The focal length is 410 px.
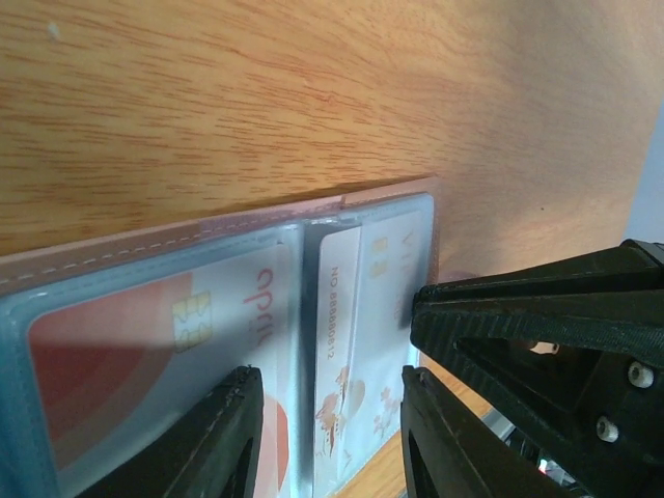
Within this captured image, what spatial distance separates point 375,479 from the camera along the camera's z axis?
177mm

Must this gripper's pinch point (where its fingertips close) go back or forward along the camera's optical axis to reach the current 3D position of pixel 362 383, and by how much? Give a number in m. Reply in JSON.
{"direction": "forward", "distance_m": 0.038}

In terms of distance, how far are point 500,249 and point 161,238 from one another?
189 mm

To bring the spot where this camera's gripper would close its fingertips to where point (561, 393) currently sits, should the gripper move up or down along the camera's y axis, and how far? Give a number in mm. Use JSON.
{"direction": "down", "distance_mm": 18}

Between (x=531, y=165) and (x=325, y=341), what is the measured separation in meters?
0.177

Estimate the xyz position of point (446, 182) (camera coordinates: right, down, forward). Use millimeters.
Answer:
(46, -25, 160)

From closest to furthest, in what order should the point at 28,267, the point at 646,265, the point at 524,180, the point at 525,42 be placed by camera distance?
1. the point at 28,267
2. the point at 646,265
3. the point at 525,42
4. the point at 524,180

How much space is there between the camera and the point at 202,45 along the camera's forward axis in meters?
0.078

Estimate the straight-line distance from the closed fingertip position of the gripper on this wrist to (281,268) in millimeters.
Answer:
31

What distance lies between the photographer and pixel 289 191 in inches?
4.04

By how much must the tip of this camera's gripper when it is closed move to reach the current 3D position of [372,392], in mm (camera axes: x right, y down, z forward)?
(15, 17, 45)

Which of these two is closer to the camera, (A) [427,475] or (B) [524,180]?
(A) [427,475]

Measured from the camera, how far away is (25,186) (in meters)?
0.063

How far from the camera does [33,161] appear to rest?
0.207ft

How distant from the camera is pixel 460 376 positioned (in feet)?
0.448

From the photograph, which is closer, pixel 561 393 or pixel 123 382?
pixel 123 382

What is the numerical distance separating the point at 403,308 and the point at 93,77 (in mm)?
113

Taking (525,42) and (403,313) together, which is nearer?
(403,313)

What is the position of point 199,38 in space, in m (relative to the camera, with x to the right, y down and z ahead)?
(-0.025, -0.040, 0.077)

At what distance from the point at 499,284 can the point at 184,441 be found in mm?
115

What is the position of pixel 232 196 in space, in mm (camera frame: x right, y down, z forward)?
(-21, -11, 91)

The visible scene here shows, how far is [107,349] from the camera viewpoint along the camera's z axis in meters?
0.070

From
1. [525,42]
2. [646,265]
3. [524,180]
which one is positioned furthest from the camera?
[524,180]

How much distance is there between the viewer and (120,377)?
2.86 inches

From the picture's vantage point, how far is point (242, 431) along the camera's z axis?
8.2 centimetres

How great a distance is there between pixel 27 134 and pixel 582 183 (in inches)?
14.24
